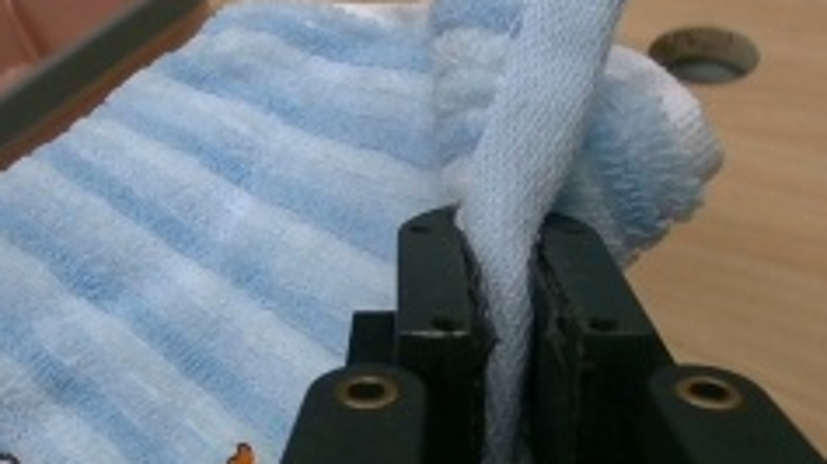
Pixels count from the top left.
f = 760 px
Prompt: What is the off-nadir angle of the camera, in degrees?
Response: 46

